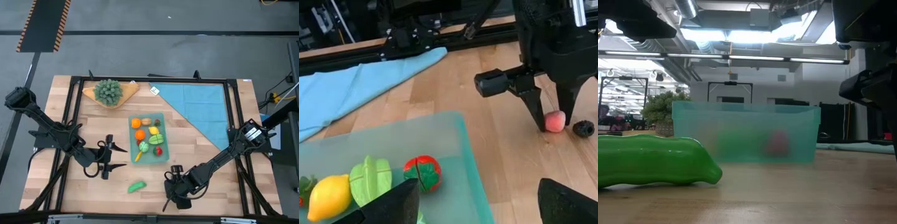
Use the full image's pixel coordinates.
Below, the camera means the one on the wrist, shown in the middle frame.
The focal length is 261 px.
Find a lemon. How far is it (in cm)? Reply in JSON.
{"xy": [329, 197], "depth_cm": 28.7}
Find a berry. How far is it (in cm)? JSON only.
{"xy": [583, 129], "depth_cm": 33.1}
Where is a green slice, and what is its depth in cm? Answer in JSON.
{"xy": [372, 180], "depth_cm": 29.0}
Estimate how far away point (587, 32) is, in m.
0.267
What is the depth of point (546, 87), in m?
0.443
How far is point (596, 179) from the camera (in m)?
0.290
